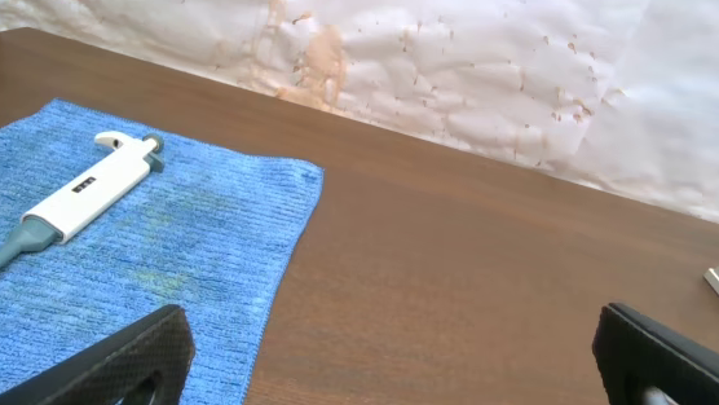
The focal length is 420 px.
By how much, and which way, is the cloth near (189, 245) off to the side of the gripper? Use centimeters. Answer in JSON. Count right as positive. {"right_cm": -16.4}
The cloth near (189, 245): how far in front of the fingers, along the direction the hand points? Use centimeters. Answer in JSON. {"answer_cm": 18.7}
